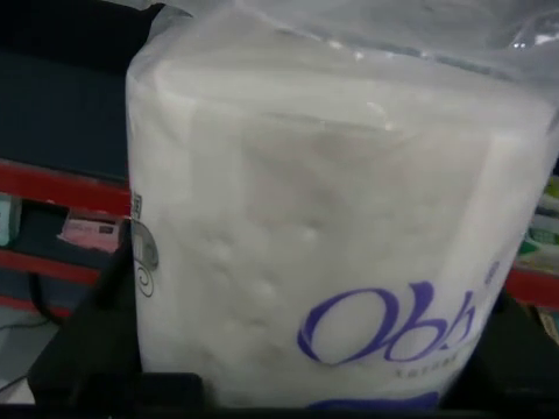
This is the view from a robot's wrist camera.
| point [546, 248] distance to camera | 43 cm |
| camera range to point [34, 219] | 75 cm |
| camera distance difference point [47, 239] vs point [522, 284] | 31 cm |
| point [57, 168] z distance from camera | 39 cm |
